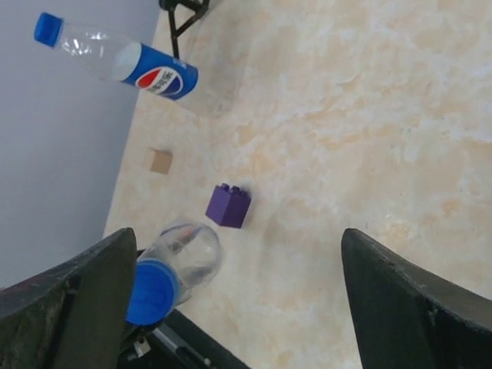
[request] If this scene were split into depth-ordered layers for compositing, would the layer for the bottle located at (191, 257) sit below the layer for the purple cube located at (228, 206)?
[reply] no
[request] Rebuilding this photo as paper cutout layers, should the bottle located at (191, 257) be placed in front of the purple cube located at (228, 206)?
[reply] yes
